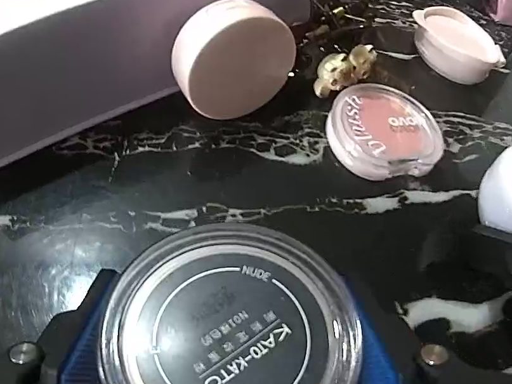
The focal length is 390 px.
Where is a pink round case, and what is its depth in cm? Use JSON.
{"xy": [234, 66], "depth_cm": 14.7}
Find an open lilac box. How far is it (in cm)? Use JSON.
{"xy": [129, 18], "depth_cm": 13.5}
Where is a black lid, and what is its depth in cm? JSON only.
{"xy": [231, 345], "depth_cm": 8.5}
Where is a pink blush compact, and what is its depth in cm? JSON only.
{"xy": [383, 132], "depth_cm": 16.2}
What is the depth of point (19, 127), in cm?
14.0
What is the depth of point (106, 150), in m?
0.157
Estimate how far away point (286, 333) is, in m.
0.087
